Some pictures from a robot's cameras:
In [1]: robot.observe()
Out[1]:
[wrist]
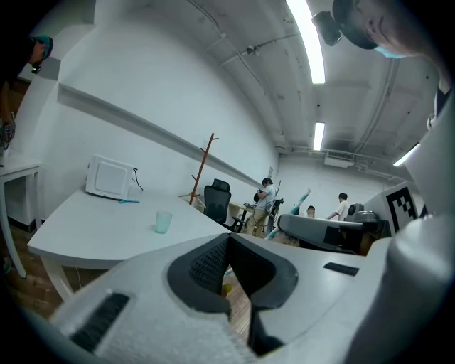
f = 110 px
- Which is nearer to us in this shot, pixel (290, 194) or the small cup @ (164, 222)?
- the small cup @ (164, 222)
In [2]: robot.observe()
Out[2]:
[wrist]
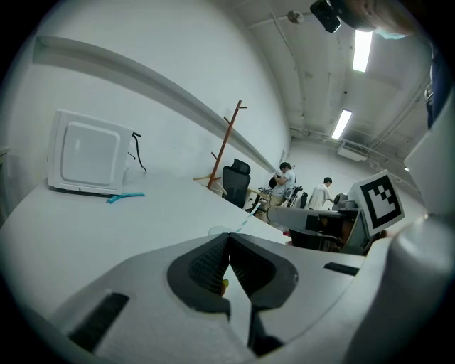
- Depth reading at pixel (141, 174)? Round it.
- ~65 cm
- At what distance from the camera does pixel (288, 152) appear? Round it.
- ~405 cm
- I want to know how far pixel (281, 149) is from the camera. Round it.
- ~314 cm
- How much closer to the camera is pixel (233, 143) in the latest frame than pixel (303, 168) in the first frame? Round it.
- 227 cm
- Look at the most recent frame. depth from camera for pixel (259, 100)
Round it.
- ~147 cm
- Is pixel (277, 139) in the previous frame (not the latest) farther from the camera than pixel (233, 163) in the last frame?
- yes
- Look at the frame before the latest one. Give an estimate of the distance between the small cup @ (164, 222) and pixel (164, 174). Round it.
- ~103 cm
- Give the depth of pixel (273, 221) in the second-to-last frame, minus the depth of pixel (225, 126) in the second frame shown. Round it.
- 72 cm
